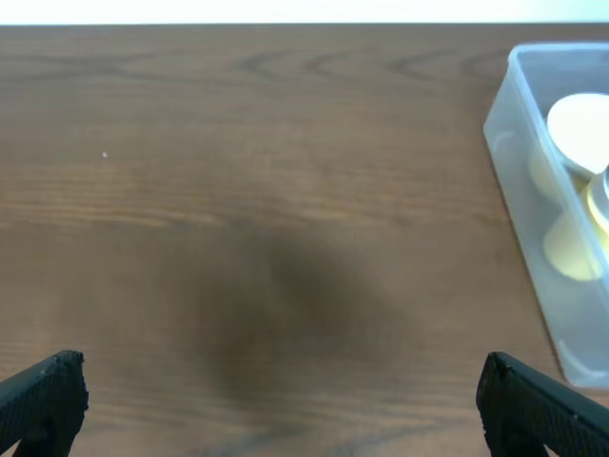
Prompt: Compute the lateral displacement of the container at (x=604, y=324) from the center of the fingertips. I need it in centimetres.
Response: 22.2 centimetres to the right.

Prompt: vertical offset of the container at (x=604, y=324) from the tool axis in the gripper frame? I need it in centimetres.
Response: 10.6 centimetres down.

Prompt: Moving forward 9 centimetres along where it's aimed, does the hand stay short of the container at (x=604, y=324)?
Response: Yes.

